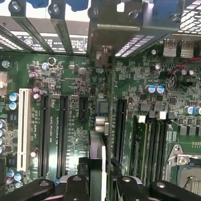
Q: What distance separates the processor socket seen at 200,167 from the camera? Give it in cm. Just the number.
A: 22.6
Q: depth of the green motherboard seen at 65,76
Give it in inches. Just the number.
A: 8.2
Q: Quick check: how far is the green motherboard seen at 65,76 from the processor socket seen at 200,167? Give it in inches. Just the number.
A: 7.2
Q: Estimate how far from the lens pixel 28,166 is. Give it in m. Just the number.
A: 0.205
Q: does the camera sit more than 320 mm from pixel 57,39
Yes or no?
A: no
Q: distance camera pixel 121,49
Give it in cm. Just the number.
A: 16.5
